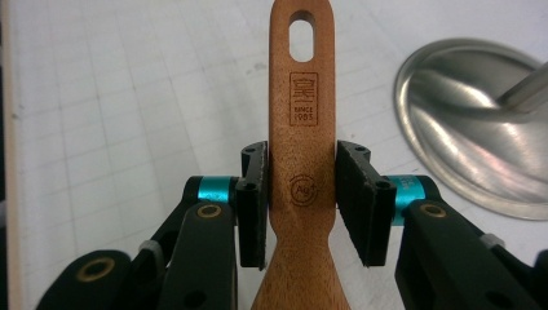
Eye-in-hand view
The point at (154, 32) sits 21.4 centimetres from the camera.
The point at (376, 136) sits 18.6 centimetres from the camera.
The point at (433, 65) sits 21.1 centimetres from the camera.
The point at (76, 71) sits 19.5 centimetres from the camera.
